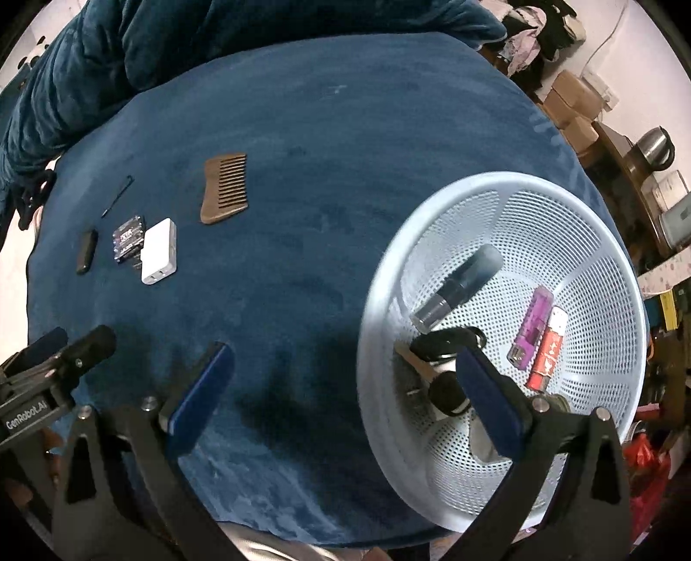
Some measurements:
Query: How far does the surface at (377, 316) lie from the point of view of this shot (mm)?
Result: 133 millimetres.
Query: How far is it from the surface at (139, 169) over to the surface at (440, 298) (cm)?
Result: 42.1 centimetres.
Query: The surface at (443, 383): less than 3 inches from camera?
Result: Nope.
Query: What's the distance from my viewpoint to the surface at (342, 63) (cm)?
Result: 34.8 centimetres.
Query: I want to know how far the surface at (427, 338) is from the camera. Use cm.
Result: 18.7 centimetres.
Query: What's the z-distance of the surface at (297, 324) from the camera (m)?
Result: 0.205 metres.
